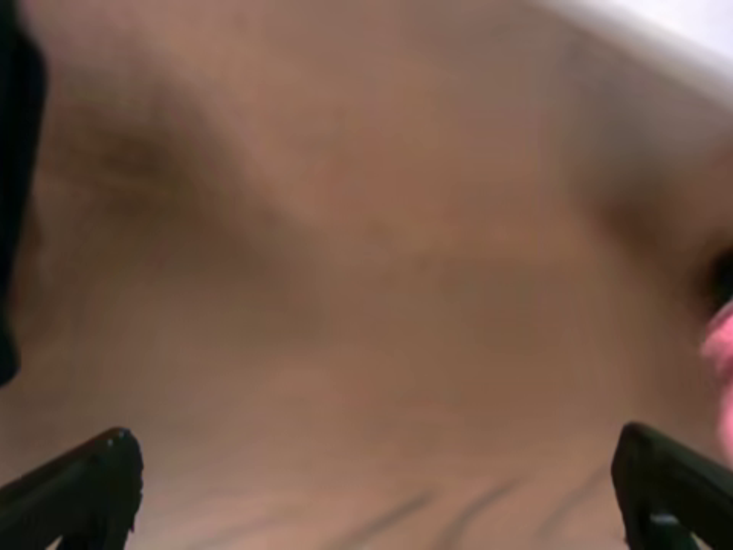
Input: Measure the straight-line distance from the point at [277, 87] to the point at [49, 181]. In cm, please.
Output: 16.7
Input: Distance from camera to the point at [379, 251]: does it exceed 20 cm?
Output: Yes.
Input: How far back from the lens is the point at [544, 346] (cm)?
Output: 43.0
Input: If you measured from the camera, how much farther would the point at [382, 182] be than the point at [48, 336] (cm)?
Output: 13.8
